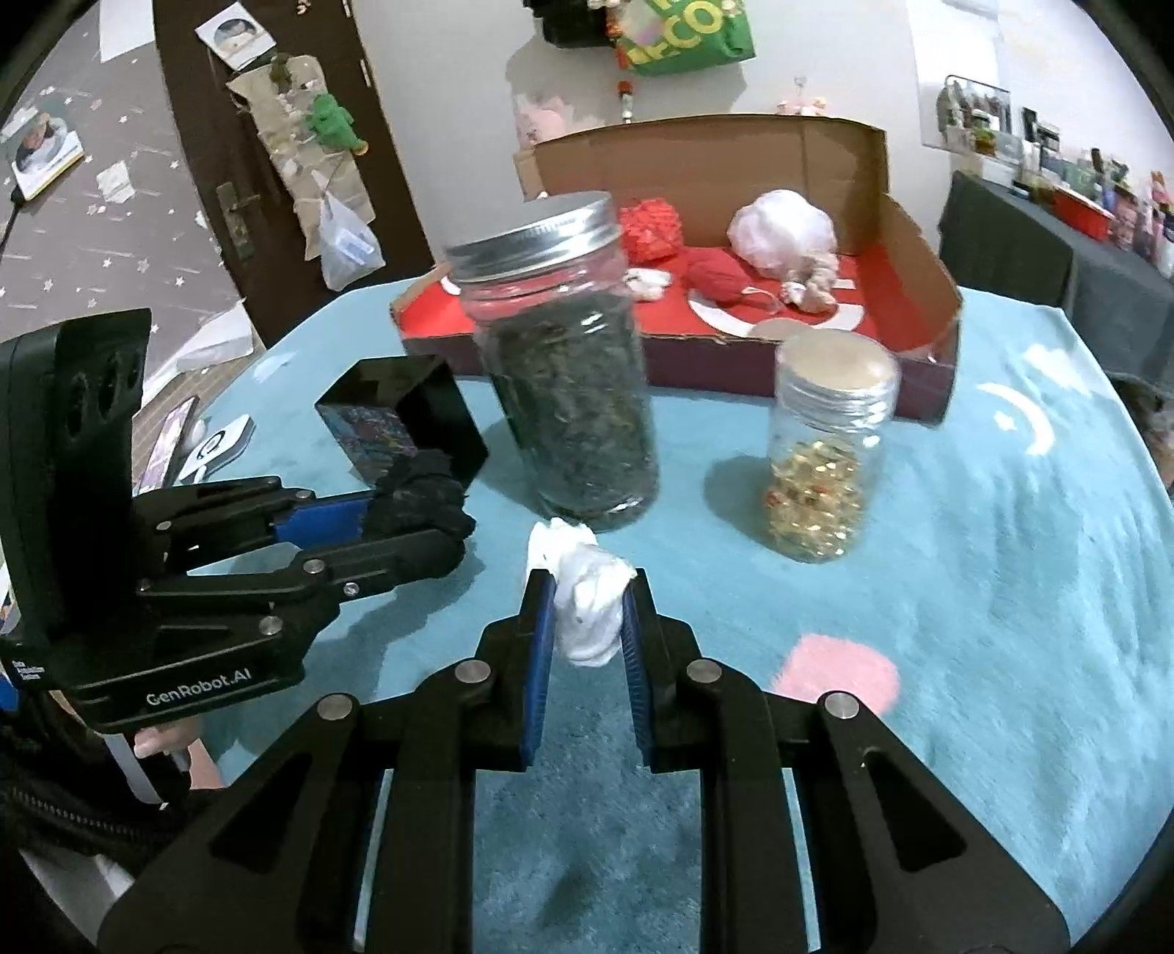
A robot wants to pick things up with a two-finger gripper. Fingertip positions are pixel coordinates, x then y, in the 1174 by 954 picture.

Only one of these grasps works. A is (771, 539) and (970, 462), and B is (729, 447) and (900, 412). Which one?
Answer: B

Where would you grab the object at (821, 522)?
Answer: [[742, 415], [914, 455]]

